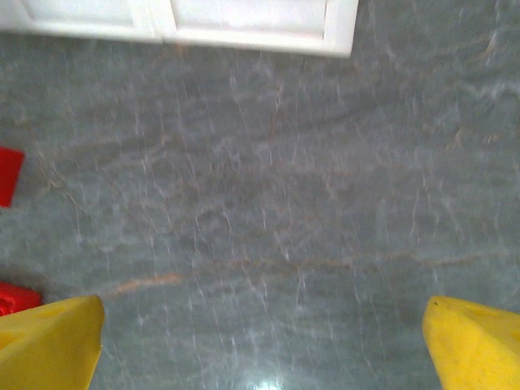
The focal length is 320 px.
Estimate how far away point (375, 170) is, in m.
0.19
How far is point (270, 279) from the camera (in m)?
0.20
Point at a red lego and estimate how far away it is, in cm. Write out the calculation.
Location: (11, 158)
Endpoints: (12, 149), (12, 199)
Size in the image = 199 − 149 = 50 px
Real size ≈ 4.1 cm
Distance from the camera = focal length × real size / size in the image = 320 × 4.1 / 50 = 26.2 cm
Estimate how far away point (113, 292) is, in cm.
22.5
